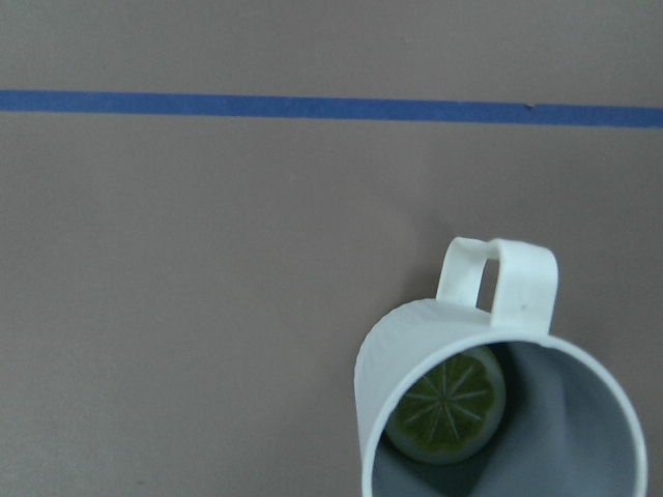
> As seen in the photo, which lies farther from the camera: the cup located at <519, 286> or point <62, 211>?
point <62, 211>
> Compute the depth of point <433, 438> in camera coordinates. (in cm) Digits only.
21.8
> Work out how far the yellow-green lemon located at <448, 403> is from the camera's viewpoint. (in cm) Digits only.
21.7
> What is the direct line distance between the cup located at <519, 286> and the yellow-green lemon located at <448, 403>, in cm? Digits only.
9.1
